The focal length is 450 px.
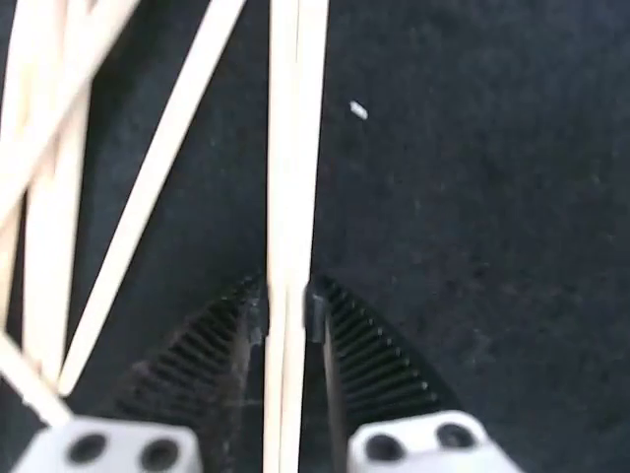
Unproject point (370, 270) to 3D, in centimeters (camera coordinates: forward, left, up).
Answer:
(12.4, -1.7, -1.1)

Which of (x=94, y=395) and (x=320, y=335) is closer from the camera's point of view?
(x=320, y=335)

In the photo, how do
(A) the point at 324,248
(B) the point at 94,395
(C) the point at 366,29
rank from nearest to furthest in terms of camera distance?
(C) the point at 366,29 < (A) the point at 324,248 < (B) the point at 94,395

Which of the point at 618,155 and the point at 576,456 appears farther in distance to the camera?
the point at 576,456

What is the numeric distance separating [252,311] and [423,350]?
0.183ft

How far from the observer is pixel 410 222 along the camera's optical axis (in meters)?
0.118

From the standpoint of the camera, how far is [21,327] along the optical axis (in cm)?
13.4

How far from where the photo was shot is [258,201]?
11.7 centimetres

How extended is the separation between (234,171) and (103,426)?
0.208 ft

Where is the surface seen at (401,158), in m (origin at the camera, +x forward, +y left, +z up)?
(0.112, -0.023, 0.018)

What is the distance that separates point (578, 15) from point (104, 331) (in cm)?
14.8

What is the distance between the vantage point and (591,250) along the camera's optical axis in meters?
0.122

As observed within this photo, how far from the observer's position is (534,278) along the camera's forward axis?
4.92 inches

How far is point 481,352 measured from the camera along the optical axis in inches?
5.33

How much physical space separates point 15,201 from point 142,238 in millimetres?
33

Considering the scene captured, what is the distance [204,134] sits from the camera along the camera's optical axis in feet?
0.364

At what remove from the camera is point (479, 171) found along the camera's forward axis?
11.3 cm

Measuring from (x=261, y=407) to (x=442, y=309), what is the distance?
6.3cm

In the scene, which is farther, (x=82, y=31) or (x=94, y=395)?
(x=94, y=395)

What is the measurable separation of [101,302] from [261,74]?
0.079 m

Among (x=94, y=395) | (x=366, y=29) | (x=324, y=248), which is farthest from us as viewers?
(x=94, y=395)

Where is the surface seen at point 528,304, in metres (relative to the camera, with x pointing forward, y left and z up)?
(0.129, -0.063, -0.021)

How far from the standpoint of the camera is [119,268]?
0.413 feet
